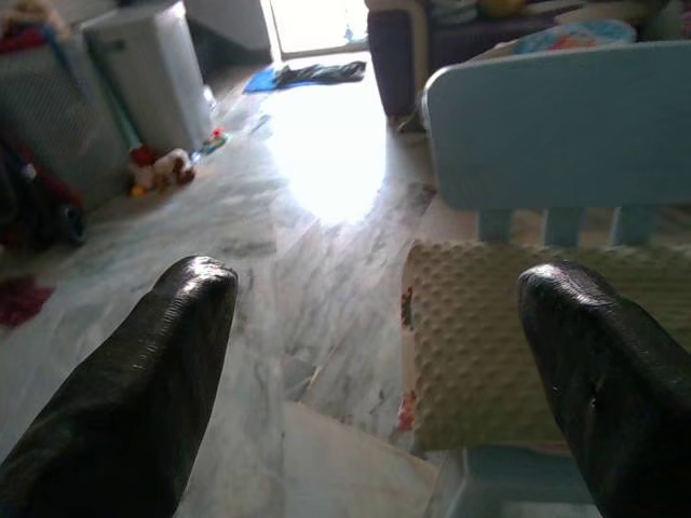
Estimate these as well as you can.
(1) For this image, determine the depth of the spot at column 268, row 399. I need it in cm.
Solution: ~96.8 cm
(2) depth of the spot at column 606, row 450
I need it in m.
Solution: ~0.070 m
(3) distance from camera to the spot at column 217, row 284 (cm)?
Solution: ~9.0 cm
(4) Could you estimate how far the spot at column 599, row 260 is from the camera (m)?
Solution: ~0.565 m
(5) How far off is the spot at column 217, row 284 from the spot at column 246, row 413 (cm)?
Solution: ~94.1 cm
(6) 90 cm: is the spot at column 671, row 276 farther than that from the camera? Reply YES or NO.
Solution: NO
